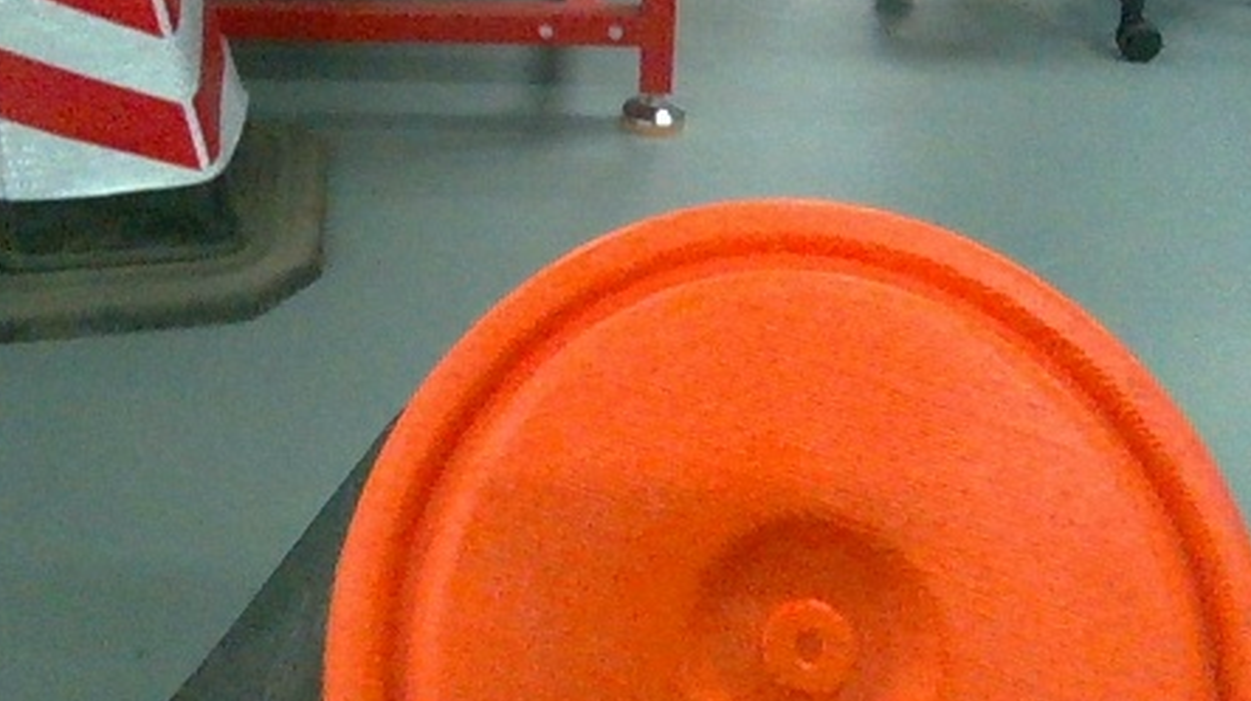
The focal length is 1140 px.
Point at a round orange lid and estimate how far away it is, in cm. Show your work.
Pixel: (790, 533)
Edges: (353, 526), (1241, 526)
Apparent span = 1241 - 353 = 888 px
Physical span ~ 5.0 cm
Distance from the camera = focal length * physical span / apparent span = 1140 * 5.0 / 888 = 6.4 cm
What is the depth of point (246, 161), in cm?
123.2
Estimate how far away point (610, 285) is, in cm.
6.5
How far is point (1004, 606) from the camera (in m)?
0.062
